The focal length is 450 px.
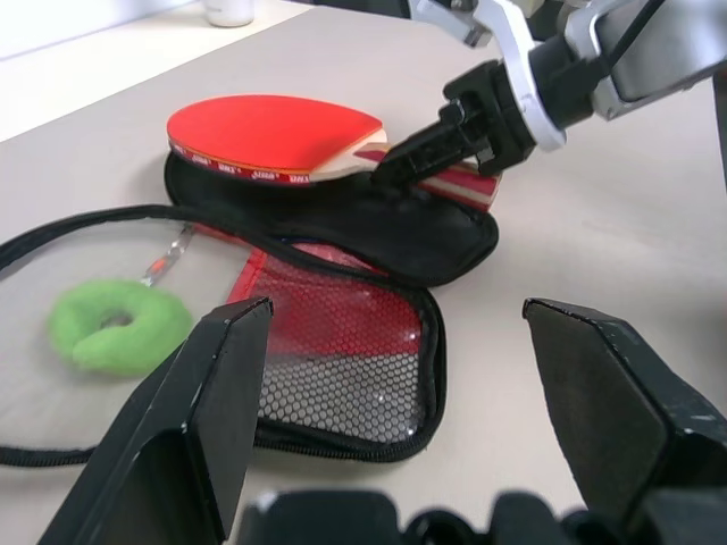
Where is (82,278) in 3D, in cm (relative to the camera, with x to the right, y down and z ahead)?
(-17.1, 0.2, 27.0)

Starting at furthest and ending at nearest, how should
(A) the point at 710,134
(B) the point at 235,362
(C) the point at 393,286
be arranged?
(A) the point at 710,134 > (C) the point at 393,286 > (B) the point at 235,362

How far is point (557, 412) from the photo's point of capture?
0.088m

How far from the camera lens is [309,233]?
29.2cm

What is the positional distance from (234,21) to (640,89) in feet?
2.264

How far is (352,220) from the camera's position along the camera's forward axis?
0.312 meters

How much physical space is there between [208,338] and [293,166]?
239 millimetres

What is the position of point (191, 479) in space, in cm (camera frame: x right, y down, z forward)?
(-2.4, 2.9, 6.2)

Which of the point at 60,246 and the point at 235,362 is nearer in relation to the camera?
the point at 235,362

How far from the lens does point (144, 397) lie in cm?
6.3

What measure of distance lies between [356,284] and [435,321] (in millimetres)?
52

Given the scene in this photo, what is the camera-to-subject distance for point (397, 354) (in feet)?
0.782

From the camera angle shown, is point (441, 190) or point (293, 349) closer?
point (293, 349)

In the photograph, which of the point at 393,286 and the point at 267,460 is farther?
the point at 393,286

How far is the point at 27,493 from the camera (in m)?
0.179

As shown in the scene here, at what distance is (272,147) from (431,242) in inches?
5.17

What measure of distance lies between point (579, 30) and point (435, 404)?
197 millimetres

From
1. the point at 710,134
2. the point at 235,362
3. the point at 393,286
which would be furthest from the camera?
the point at 710,134

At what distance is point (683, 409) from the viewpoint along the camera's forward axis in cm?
6.1

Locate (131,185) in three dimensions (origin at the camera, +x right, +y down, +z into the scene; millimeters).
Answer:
(-183, -70, 351)

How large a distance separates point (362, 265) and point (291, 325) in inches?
2.36

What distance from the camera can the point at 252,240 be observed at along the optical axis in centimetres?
28.8

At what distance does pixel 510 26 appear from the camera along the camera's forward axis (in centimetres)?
22.3
